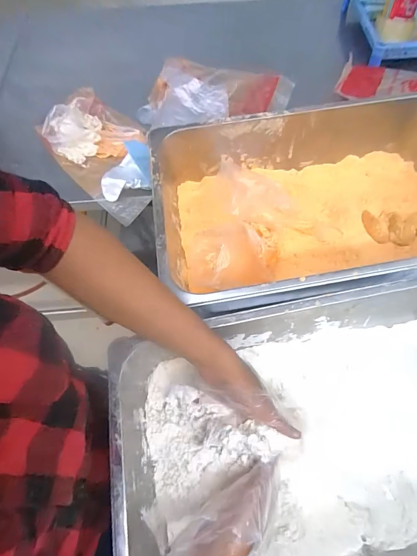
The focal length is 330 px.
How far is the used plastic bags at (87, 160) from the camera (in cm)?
71.5
